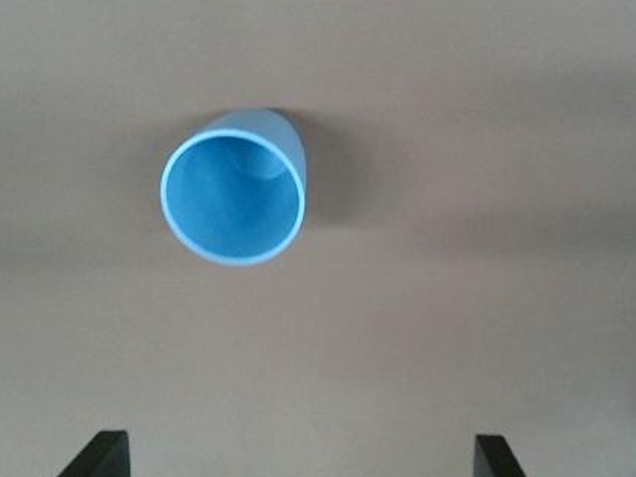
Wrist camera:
ok so the spot at <134, 0> and the spot at <480, 255>, which one is further away from the camera in this shot
Tell me briefly.
The spot at <480, 255>, I'd say.

Give an estimate of the distance between the spot at <134, 0> and the spot at <417, 158>. A rough figure will do. Tell me briefly.
Close to 0.21 m.

How far from the camera would you say the spot at <318, 187> is? A rough figure will do. Tell me briefly.
Approximately 0.42 m.

what's the real distance the spot at <564, 311> to the spot at <318, 187>
A rough figure will do. Tell me briefly.
Looks like 0.22 m.

Work out how far the spot at <197, 267> is from the camera's viewpoint. A rough figure will do. Tell me briefly.
Looks like 0.46 m.

At what distance from the camera does the spot at <417, 158> appear? A rough figure will do. Answer in a sentence.
I'd say 0.41 m.

What's the spatial distance between the spot at <480, 255> and the spot at <615, 238>? A rough figure will do. Answer in a sentence.
It comes to 0.10 m.

